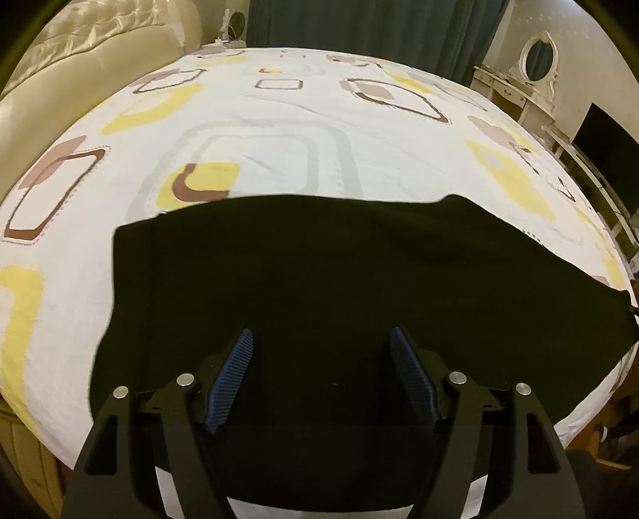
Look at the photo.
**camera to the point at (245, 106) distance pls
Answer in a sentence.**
That's 341 mm.

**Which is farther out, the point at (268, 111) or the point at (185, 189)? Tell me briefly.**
Probably the point at (268, 111).

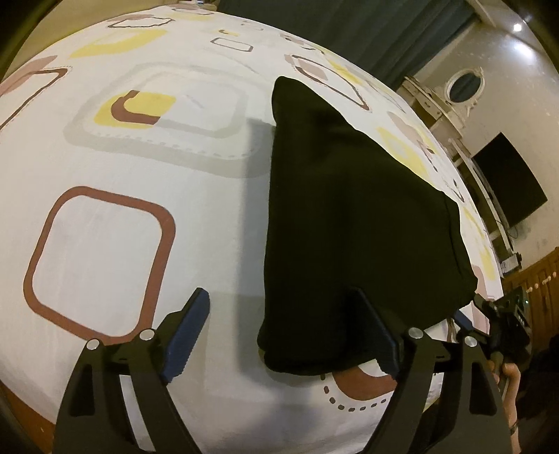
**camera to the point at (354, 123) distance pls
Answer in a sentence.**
That's 348 mm.

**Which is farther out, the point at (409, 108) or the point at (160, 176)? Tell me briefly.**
Probably the point at (409, 108).

